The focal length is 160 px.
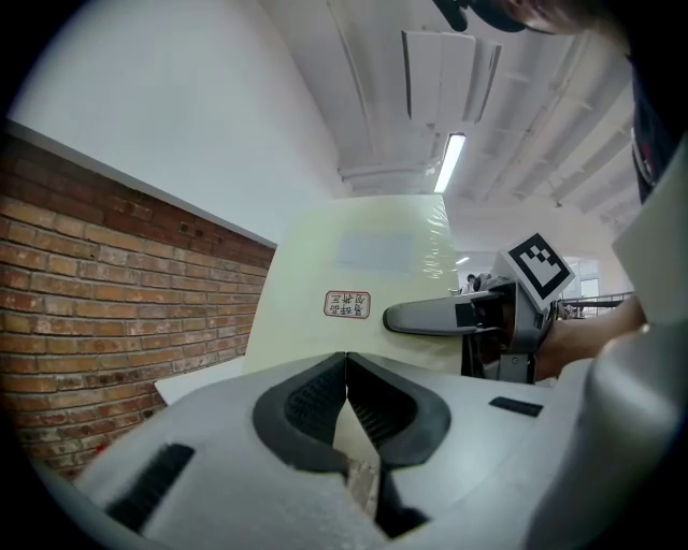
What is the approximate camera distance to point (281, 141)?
2.841ft

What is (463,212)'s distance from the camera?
3.030m

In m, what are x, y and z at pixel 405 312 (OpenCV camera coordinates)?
(0.055, 0.032, 0.133)

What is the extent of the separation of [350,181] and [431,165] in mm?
1195

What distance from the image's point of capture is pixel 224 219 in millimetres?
583

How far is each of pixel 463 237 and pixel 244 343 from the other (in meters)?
4.155

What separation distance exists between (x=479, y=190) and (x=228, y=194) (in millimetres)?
4093

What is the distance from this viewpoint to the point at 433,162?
167.5 centimetres

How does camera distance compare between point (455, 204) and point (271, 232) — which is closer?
point (271, 232)

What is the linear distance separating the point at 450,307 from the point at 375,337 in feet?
0.240

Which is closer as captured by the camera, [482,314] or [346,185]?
[482,314]

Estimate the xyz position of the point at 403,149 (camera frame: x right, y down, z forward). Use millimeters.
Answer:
(894, -1822, 1937)

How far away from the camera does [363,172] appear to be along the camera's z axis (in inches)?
78.67

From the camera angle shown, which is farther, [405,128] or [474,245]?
[474,245]

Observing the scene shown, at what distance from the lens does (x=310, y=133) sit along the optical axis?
1211mm

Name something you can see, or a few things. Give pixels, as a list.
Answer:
- folder (366,280)

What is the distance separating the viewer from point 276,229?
924 mm

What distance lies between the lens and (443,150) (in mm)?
1500
